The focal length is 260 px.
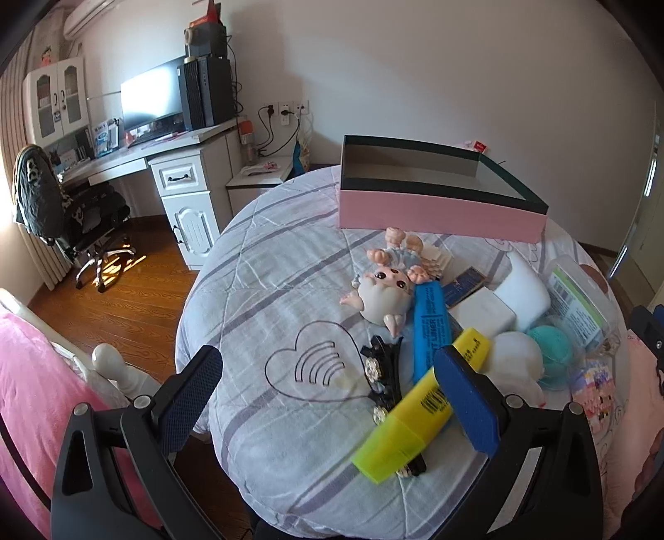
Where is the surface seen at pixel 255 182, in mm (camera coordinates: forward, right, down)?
(1133, -338, -433)

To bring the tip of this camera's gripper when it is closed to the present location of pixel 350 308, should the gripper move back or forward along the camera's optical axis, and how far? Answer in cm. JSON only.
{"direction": "forward", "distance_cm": 6.1}

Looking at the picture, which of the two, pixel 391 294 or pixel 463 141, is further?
pixel 463 141

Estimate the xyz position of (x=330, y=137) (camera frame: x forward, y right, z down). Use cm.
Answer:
(131.0, 2.8, -77.3)

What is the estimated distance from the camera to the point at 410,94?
1096mm

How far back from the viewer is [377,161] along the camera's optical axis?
1.451ft

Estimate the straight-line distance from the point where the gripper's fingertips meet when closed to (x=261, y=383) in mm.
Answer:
55

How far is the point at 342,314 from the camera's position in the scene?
7.34 inches

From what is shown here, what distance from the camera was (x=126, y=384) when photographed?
0.350m

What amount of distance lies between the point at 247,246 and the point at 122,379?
1.307 ft

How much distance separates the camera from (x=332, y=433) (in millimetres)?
122

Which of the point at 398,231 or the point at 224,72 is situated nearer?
the point at 398,231

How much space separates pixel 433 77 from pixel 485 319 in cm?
147.9

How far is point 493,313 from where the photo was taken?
159 mm

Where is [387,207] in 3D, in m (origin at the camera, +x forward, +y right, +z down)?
(0.264, 0.066, -0.071)

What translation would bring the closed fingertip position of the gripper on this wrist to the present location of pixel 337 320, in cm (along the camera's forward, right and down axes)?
(5.2, 0.9, -0.1)

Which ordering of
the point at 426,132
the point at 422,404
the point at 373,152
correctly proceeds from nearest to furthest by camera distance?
the point at 422,404
the point at 373,152
the point at 426,132

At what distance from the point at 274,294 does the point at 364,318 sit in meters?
0.074

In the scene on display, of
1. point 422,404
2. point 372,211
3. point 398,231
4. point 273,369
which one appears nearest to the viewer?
point 422,404

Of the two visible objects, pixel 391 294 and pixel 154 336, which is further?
pixel 154 336

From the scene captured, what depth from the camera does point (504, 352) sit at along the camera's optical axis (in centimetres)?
11.7

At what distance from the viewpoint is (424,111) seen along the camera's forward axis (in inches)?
45.27

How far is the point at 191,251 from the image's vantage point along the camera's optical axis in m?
1.230

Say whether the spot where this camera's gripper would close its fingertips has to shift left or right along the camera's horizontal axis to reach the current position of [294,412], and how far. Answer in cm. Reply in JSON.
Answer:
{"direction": "left", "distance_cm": 1.8}

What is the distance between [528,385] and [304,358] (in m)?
0.135

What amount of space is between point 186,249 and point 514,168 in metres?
2.093

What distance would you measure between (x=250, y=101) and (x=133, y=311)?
133.5 centimetres
